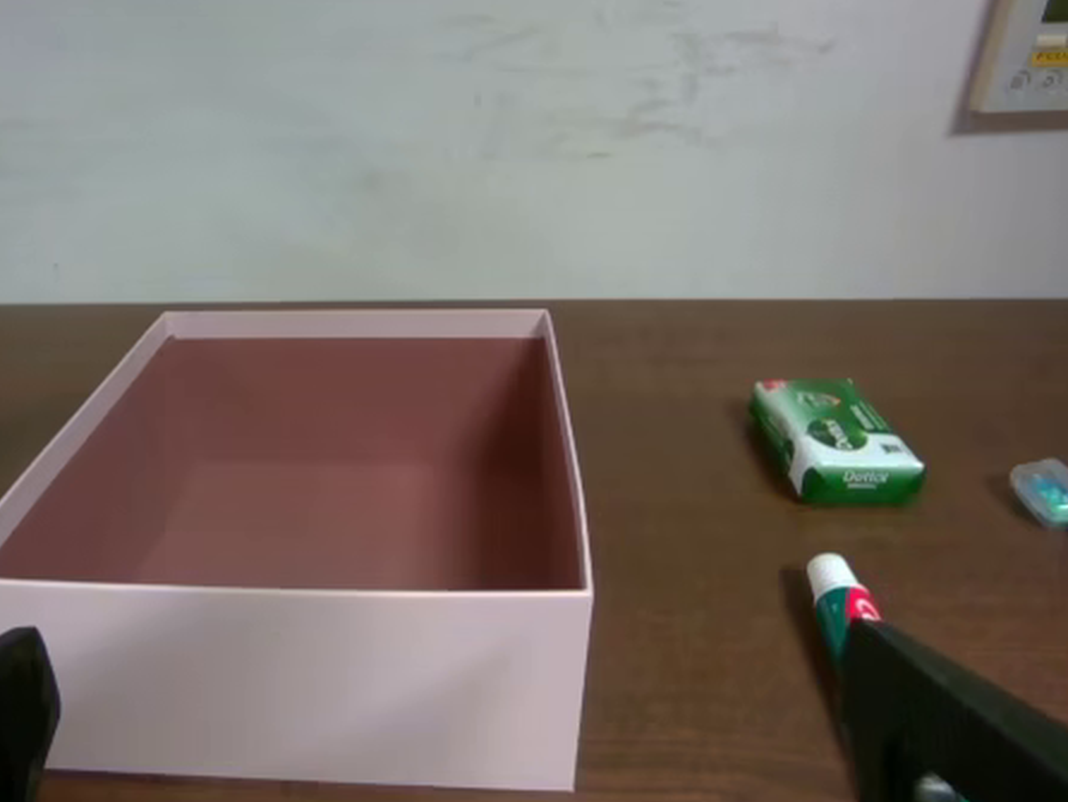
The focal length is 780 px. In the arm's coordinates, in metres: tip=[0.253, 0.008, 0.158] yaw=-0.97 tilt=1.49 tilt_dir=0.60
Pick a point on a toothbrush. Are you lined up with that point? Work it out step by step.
Toothbrush: pixel (1052, 491)
Where the gripper would land if lowered vertically: below the image
Gap right in the image ≈ 0.294 m
Gap up in the image ≈ 0.235 m
Image right, in the arm's axes = (cos(yaw), sin(yaw)) = (cos(-0.97), sin(-0.97)) = (0.565, -0.825)
Image up, in the arm's axes = (-sin(yaw), cos(yaw)) = (0.825, 0.565)
Move = gap right × image right + gap up × image up = 0.294 × (0.565, -0.825) + 0.235 × (0.825, 0.565) = (0.360, -0.110) m
Goal = tip + move = (0.253, 0.008) + (0.360, -0.110) = (0.613, -0.102) m
Distance to move = √(0.360² + (-0.110)²) = 0.376 m
Lined up (within 0.02 m)? 0.376 ≥ 0.02, so no
